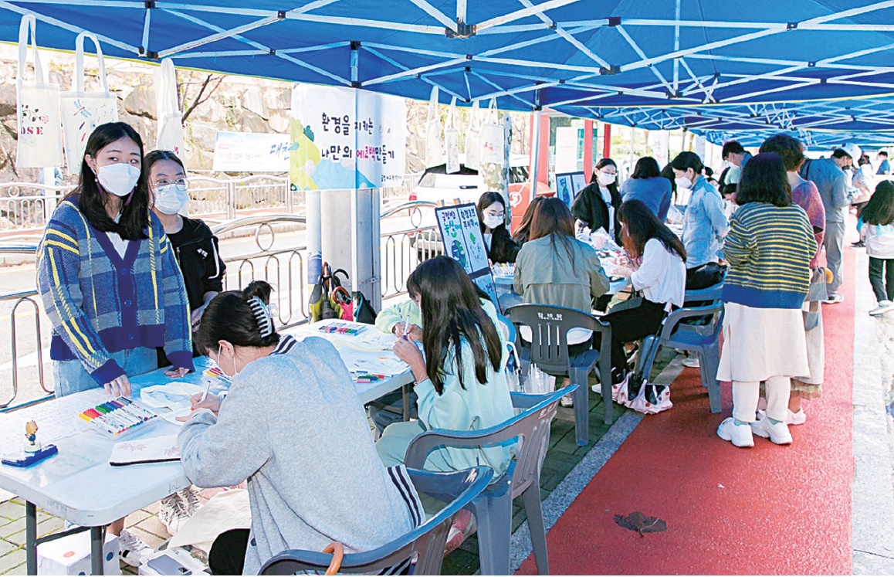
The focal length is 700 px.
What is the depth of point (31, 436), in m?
2.23
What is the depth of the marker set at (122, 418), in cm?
252.3
